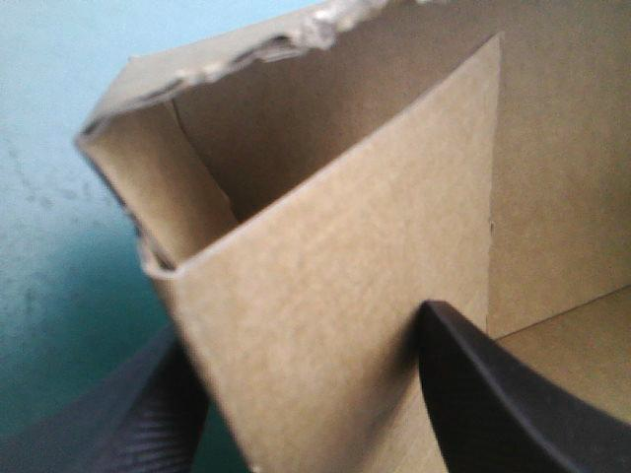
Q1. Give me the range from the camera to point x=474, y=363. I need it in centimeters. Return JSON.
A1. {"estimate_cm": 8.7}

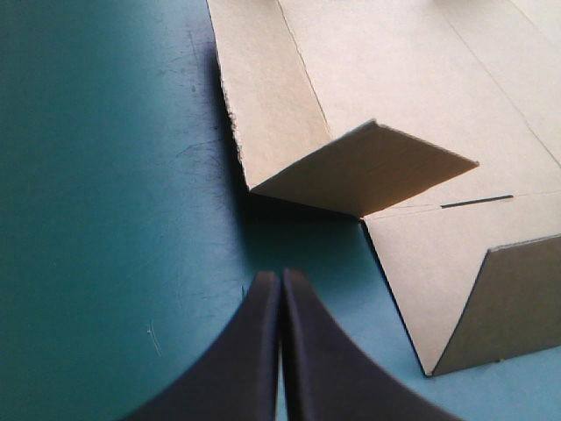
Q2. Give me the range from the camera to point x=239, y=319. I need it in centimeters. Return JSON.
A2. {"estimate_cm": 8.9}

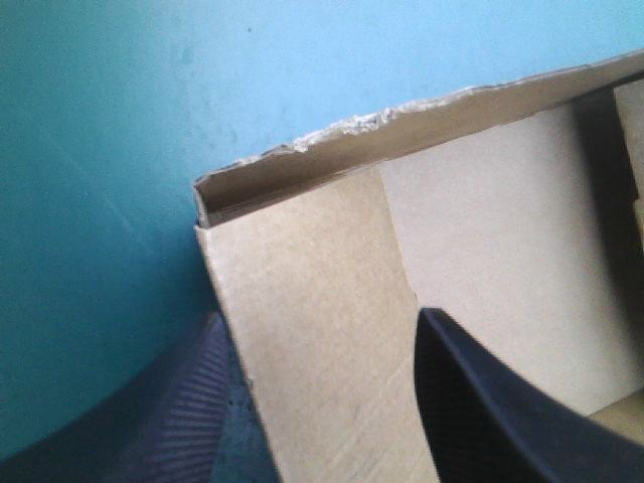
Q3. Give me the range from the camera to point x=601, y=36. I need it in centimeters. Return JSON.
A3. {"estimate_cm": 30.8}

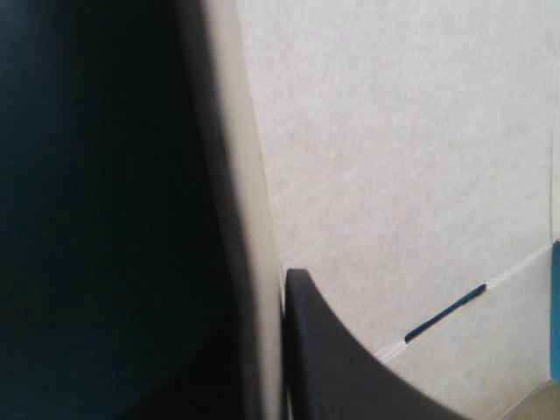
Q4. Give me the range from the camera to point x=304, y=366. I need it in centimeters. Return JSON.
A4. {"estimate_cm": 7.3}

